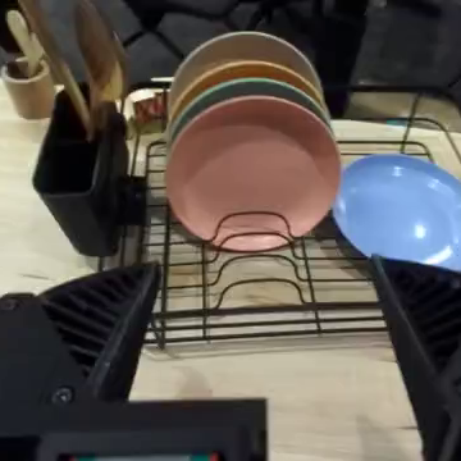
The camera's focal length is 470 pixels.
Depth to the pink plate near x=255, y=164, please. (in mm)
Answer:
Around 472 millimeters.
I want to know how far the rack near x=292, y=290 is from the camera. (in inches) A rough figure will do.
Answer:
19 inches from the camera.
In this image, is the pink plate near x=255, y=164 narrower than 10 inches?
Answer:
yes
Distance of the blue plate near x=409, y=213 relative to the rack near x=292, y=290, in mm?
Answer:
Estimated: 172 millimeters.
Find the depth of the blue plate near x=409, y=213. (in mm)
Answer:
The depth is 548 millimeters.
